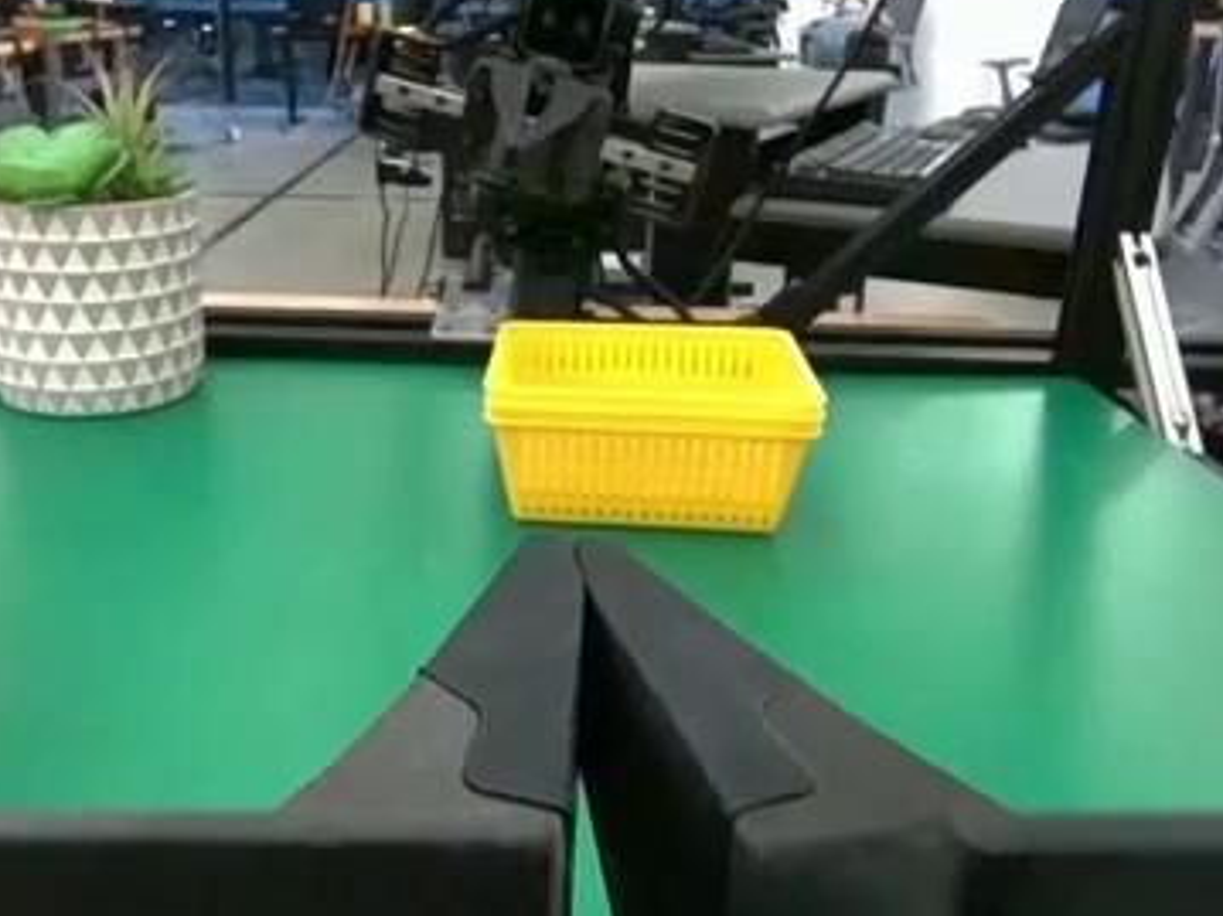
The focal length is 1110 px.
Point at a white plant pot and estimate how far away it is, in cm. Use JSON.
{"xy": [90, 267], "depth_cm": 63.5}
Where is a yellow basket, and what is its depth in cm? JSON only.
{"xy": [655, 420], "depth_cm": 50.2}
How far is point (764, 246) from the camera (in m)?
1.037
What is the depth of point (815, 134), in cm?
117.4
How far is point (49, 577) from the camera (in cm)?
48.4
